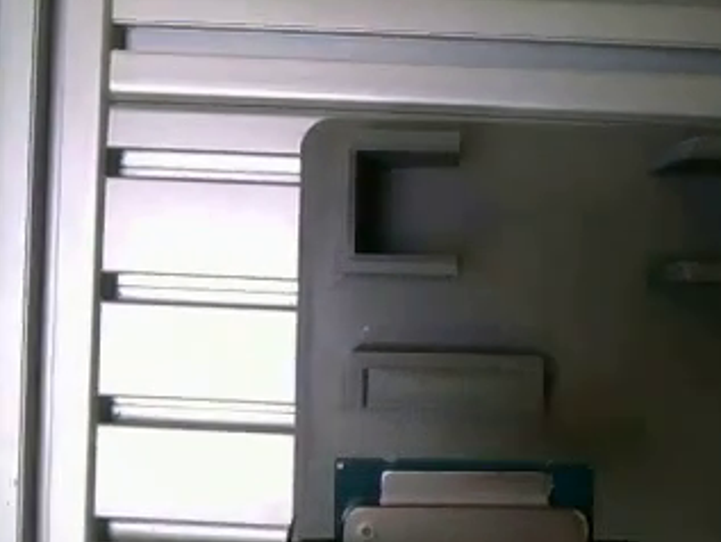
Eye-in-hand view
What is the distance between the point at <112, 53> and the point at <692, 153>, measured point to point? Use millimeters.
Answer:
179 millimeters
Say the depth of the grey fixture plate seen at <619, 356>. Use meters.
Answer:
0.275 meters
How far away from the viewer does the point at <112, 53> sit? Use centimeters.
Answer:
29.0 centimeters
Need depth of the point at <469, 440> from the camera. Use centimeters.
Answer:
27.7 centimeters
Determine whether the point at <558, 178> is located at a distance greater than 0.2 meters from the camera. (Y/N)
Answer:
Y
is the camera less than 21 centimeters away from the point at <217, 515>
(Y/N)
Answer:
N
